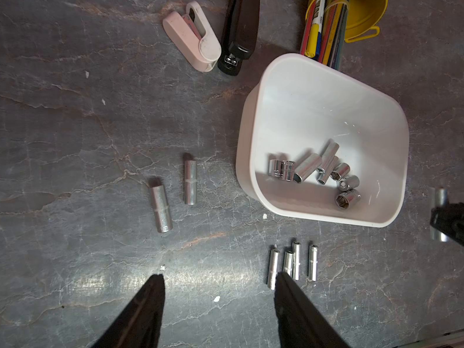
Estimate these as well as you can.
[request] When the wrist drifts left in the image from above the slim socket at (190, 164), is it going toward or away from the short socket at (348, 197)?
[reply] away from
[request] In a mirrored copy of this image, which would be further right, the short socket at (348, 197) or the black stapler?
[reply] the black stapler
